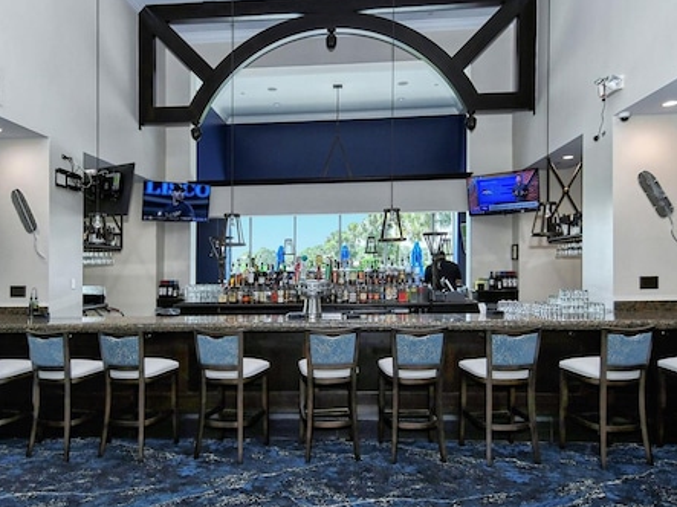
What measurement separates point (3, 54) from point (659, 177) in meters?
6.38

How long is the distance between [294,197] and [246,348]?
401 centimetres

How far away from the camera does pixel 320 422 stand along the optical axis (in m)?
4.15

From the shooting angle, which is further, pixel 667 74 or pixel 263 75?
pixel 263 75

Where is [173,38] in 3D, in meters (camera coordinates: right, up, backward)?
(-2.32, 3.00, -7.29)

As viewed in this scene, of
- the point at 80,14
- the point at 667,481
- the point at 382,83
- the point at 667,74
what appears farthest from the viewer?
the point at 382,83

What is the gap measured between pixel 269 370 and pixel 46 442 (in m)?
2.02

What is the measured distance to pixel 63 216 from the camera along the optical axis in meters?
5.69

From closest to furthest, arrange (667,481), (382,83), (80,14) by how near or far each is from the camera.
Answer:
(667,481) < (80,14) < (382,83)

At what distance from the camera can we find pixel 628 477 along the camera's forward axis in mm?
3754

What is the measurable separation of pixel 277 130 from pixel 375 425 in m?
7.93

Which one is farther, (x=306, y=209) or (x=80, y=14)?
(x=306, y=209)

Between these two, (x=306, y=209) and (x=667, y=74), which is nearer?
(x=667, y=74)

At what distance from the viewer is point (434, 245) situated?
7060 millimetres

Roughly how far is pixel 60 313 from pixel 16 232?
0.97 metres

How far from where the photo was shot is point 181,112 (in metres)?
7.17

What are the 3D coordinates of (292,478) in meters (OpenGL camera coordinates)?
(-0.33, -1.59, -3.63)

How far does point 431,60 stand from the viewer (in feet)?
22.0

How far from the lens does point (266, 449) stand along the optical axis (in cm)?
419

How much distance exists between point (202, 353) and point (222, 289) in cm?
333

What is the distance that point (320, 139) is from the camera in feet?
36.3

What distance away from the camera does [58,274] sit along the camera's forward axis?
5567 mm

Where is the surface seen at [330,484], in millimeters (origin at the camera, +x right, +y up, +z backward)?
(-55, -1586, -3528)
